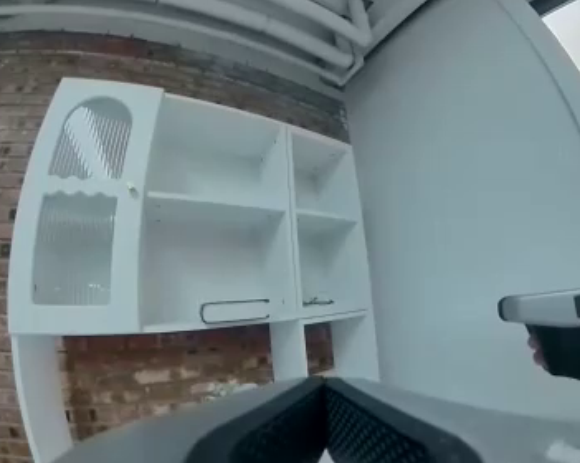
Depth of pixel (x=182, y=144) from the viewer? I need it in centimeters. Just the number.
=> 86.6
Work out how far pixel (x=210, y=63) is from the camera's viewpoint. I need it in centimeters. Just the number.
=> 112.9
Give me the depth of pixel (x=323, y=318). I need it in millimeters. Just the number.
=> 700
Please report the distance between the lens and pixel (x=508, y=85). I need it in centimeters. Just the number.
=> 64.8
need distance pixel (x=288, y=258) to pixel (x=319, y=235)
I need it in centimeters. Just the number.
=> 34.9
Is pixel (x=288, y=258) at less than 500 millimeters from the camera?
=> nope
